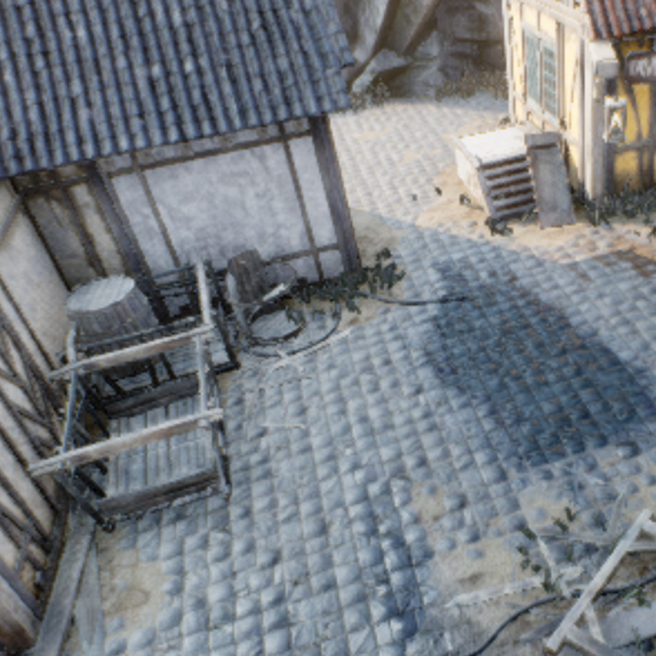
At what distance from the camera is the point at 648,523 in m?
6.34

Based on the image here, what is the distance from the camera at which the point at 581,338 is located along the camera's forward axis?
916 centimetres

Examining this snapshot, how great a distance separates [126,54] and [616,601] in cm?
837

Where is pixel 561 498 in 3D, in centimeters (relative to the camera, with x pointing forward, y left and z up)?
(708, -246, -180)

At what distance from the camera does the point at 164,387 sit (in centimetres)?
966

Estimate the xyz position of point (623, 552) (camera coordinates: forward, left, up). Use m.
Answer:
(6.17, -2.76, -2.10)

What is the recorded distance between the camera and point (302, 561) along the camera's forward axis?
7.30m

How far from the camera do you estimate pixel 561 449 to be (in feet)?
25.1

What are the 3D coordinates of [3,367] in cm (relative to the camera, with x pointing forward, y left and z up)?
(839, 334, -45)

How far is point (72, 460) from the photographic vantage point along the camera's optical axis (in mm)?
7828

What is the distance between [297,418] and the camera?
9165mm

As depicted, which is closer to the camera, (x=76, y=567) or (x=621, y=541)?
(x=621, y=541)

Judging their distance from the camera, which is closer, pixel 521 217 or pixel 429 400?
pixel 429 400

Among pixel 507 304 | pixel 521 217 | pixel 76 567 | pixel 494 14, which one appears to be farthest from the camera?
pixel 494 14

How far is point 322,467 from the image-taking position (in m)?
8.33

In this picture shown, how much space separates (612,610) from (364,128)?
538 inches

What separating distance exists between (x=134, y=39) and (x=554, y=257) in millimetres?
6482

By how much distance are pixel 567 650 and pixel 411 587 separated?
160 centimetres

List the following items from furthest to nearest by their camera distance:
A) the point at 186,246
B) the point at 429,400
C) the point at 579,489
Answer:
the point at 186,246 → the point at 429,400 → the point at 579,489

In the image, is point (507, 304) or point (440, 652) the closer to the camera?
point (440, 652)

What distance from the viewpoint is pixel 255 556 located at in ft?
24.6

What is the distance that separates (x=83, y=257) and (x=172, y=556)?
4.98 m

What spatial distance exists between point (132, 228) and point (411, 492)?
573cm
